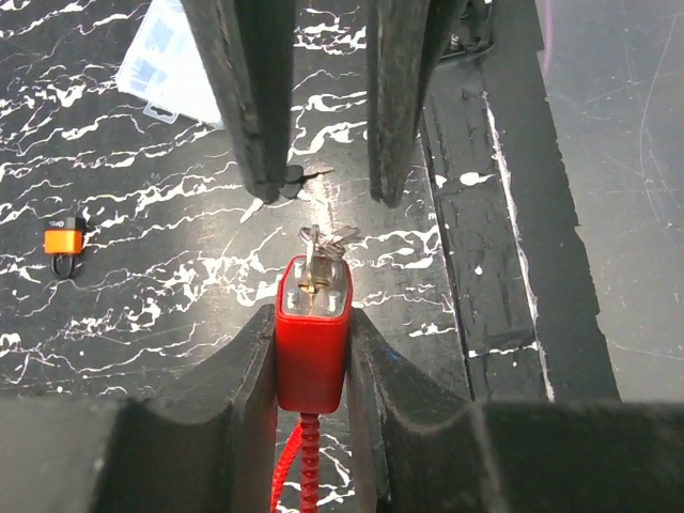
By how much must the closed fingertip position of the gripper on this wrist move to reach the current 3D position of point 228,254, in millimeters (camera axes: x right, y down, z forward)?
(-113, -21, 343)

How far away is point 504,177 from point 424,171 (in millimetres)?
76

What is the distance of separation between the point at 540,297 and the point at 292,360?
36.9cm

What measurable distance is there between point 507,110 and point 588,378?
0.853 ft

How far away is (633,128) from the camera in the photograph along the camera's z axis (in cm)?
43.5

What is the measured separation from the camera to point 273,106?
0.095 meters

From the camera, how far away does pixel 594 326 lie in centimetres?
41.5

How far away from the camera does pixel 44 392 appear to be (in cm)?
51.0

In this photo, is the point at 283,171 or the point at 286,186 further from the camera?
the point at 286,186

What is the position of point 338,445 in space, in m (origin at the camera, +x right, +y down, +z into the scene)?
(-0.004, 0.181, 0.441)

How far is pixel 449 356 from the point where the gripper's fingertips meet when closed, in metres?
0.315

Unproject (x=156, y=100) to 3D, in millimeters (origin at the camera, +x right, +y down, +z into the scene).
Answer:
(-205, -172, 501)

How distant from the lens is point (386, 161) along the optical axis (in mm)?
86

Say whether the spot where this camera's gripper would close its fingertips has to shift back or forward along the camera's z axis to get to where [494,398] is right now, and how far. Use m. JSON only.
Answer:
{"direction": "forward", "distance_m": 0.275}

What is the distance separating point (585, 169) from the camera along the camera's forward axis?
43.8cm

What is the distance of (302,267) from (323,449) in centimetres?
37.4

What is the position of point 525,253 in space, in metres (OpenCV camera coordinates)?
(0.169, -0.002, 0.435)

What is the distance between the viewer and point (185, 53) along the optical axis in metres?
0.499

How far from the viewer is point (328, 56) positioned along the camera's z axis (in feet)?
1.661

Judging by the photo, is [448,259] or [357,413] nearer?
[357,413]

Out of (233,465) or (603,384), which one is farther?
(603,384)

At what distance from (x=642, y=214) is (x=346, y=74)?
0.317 m

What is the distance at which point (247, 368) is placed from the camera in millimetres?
91

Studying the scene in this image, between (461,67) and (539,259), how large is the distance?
8.20 inches

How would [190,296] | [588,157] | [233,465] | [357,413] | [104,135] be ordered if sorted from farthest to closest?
[104,135]
[190,296]
[588,157]
[357,413]
[233,465]

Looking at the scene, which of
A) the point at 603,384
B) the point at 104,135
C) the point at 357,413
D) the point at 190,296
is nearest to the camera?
the point at 357,413

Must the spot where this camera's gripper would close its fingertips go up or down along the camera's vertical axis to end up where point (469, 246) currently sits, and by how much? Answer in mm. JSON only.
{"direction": "up", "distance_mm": 29}
